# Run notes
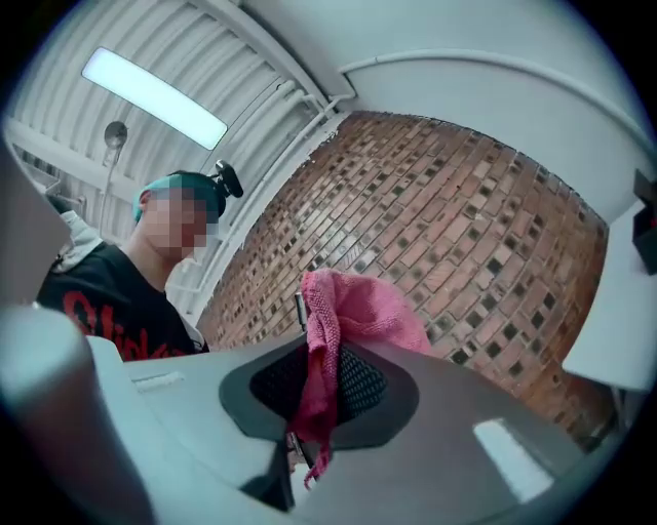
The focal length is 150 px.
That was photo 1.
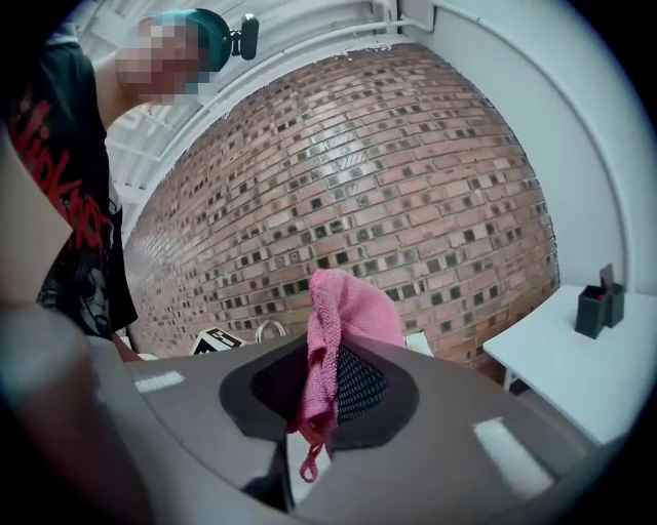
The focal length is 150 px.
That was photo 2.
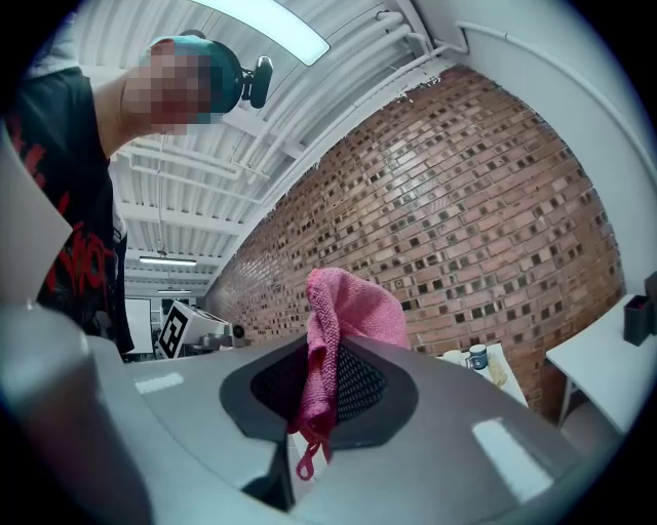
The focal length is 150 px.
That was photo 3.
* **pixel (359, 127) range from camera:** 1.021m
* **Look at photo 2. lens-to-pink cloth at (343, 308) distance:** 0.111m
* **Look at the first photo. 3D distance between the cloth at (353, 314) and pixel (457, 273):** 0.520m
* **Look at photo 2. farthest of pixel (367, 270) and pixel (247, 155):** Pixel (247, 155)
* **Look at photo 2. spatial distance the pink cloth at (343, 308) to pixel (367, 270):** 0.461m
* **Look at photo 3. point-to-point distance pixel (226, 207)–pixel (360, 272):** 2.277m
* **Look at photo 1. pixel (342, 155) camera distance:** 0.903m
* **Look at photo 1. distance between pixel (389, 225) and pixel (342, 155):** 0.625m
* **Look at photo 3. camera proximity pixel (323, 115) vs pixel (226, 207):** Pixel (323, 115)
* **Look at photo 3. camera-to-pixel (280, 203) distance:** 1.656m
